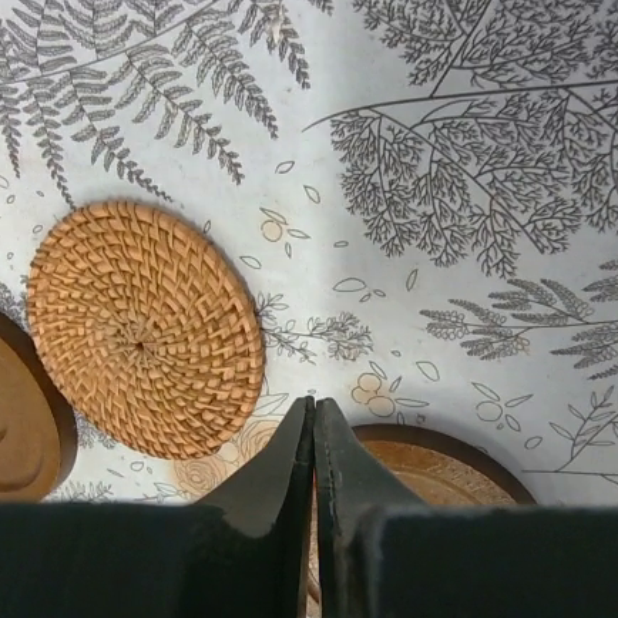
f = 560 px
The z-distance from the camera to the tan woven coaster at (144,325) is 21.3 centimetres.
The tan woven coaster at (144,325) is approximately 10.3 centimetres in width.
